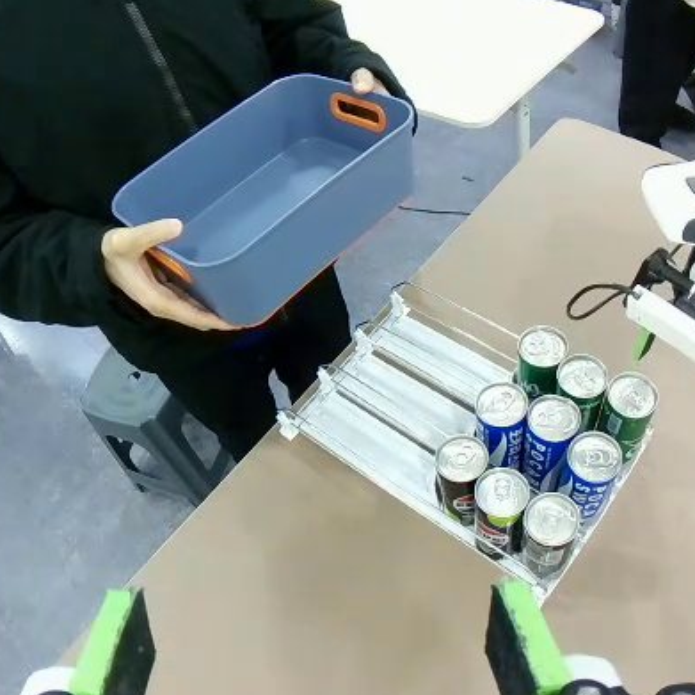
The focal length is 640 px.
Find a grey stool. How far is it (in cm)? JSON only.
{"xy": [130, 409], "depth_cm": 148.3}
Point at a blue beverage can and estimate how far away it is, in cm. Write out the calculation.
Location: (502, 402)
Opposite edges: (477, 425), (525, 425)
Size in pixels = 525 - 477 = 48 px
Real size ≈ 4.6 cm
Depth = focal length · real size / size in pixels = 640 · 4.6 / 48 = 61.3 cm
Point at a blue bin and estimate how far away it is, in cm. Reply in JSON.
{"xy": [276, 187], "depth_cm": 67.9}
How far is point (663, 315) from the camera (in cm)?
36.6
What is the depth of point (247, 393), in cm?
104.6
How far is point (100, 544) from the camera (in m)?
1.78
